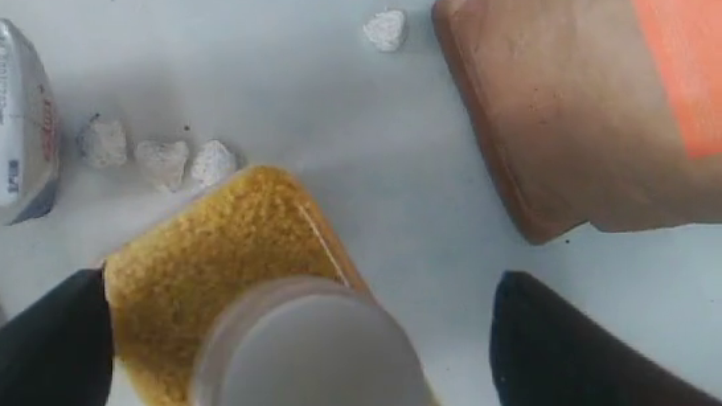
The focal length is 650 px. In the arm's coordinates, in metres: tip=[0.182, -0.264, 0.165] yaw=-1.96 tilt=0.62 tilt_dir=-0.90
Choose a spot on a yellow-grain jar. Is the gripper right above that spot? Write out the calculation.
Yellow-grain jar: pixel (273, 253)
Going straight down, the gripper lands at: (305, 317)
Offset right in the image ≈ -0.004 m
Offset up in the image ≈ 0.011 m
Image right, in the arm's axes = (cos(yaw), sin(yaw)) = (cos(-1.96), sin(-1.96)) = (-0.379, -0.925)
Image up, in the arm's axes = (-sin(yaw), cos(yaw)) = (0.925, -0.379)
Move = offset right × image right + offset up × image up = -0.004 × (-0.379, -0.925) + 0.011 × (0.925, -0.379) = (0.012, 0.000) m
Target = tip + move = (0.182, -0.264) + (0.012, 0.000) = (0.194, -0.264) m
Length of the move = √(0.012² + 0.000²) = 0.012 m
Lined up (within 0.02 m)? 0.012 < 0.02, so yes
